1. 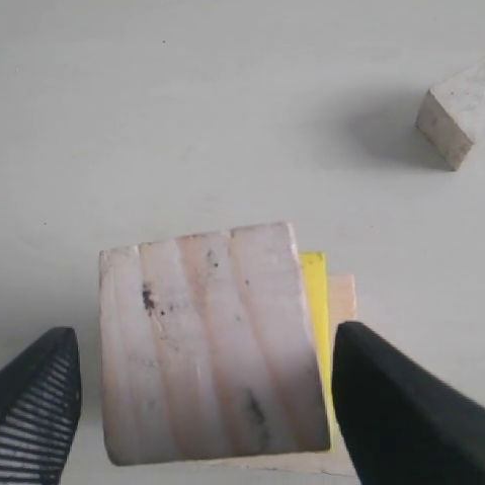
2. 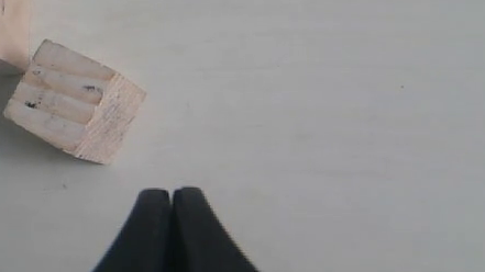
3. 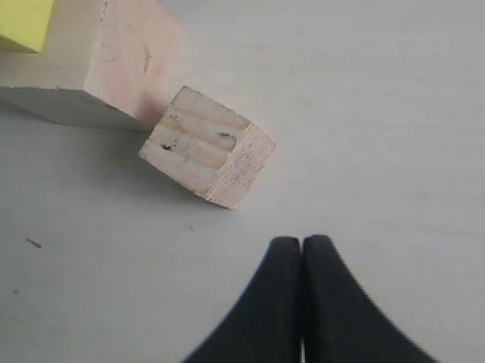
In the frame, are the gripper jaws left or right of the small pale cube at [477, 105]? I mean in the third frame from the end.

left

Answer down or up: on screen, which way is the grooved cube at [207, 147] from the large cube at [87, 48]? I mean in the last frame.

down

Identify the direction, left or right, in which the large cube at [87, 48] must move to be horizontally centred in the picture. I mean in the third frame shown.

right

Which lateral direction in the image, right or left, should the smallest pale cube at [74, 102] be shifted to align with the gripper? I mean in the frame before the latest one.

right

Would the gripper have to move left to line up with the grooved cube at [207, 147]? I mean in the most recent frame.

yep

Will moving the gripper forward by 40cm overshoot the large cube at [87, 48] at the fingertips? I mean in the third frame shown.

yep

